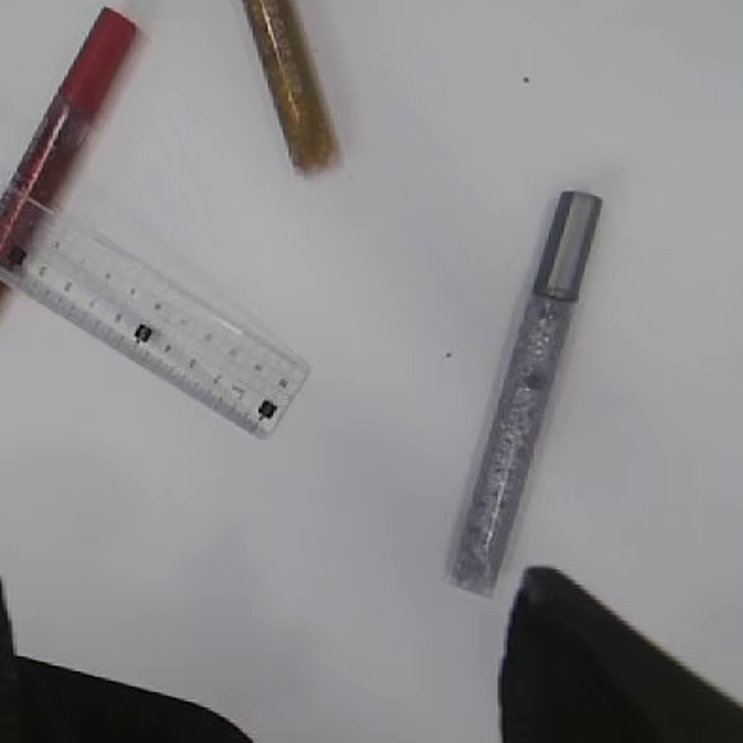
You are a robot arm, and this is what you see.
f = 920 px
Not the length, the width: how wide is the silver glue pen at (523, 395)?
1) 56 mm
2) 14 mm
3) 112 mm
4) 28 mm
2
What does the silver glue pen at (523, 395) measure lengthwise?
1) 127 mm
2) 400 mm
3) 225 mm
1
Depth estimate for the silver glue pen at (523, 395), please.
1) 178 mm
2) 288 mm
2
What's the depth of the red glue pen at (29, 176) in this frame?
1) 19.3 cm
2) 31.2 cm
2
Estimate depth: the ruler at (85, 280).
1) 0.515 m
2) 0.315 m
2
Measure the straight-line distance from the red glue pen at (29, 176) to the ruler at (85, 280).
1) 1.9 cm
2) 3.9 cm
2
